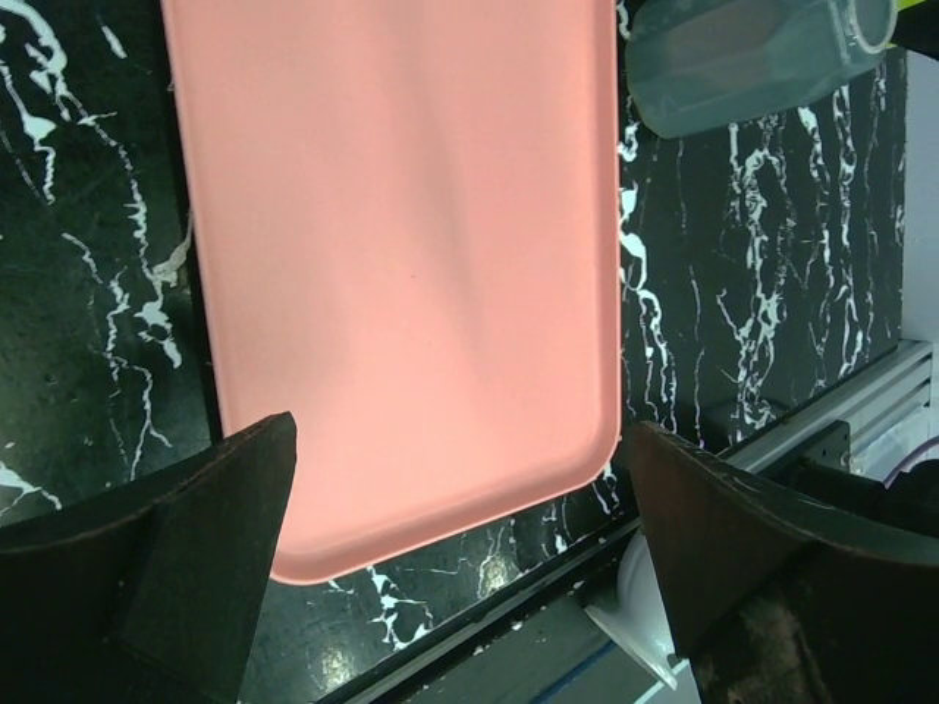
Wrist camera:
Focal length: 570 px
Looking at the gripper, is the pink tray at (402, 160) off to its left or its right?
left
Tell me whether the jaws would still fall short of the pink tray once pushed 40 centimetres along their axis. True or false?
False
